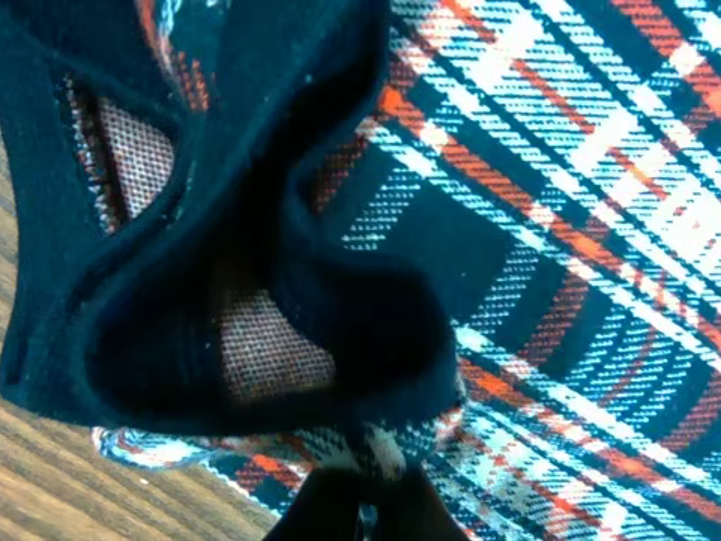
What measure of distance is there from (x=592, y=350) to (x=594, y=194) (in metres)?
0.037

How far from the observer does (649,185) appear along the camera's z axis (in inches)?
4.10

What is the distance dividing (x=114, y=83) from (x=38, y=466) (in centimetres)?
8.8

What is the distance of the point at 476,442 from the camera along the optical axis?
11.7 cm

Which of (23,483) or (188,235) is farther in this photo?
(23,483)

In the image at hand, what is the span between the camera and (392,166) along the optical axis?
0.098 m

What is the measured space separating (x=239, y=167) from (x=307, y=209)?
0.016 m

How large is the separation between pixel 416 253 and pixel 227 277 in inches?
1.54

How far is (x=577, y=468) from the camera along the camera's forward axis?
0.403 feet

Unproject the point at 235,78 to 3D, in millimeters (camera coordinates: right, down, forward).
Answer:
(-21, -32, 82)

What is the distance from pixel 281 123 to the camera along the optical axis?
0.087 m

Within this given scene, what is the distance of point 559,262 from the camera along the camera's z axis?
0.107m

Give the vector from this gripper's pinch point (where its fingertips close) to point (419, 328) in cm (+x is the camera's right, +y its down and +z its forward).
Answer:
(1.1, -2.2, 0.6)

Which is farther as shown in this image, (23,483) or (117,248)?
(23,483)

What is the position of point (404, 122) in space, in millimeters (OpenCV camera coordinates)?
(9, -29, 95)

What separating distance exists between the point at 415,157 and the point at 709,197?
0.224ft

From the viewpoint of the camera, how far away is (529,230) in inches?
4.10

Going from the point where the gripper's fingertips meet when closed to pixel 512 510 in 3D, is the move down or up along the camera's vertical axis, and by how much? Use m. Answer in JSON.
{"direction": "down", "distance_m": 0.028}

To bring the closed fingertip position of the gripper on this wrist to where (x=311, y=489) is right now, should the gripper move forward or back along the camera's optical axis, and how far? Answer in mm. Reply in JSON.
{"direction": "back", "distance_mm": 29}

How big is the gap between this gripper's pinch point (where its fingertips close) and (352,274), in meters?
0.033

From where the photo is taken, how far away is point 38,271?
9.4cm

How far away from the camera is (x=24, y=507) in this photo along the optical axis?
0.377ft

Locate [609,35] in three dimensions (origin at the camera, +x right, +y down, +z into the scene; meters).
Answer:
(0.049, -0.046, 0.094)

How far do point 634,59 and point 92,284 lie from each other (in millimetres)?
113
